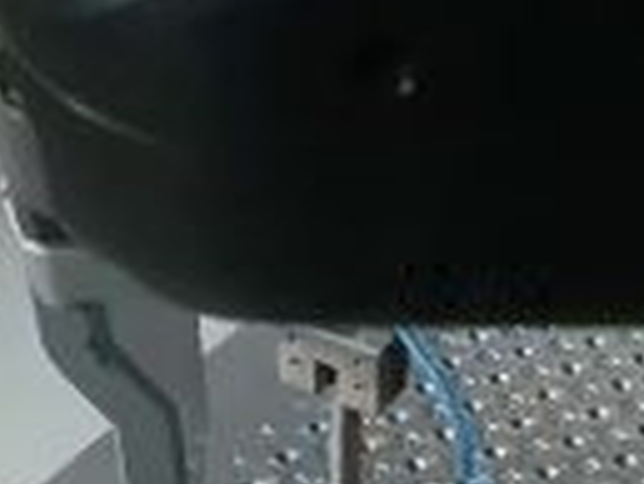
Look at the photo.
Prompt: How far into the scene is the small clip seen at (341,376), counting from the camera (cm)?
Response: ~36.6 centimeters

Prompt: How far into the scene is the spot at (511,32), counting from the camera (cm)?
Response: ~8.0 centimeters

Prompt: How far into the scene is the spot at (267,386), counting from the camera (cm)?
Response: ~55.4 centimeters

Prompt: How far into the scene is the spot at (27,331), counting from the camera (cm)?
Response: ~181.5 centimeters

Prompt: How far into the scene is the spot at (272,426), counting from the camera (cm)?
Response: ~53.3 centimeters

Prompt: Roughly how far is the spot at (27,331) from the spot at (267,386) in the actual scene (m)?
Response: ~1.304 meters

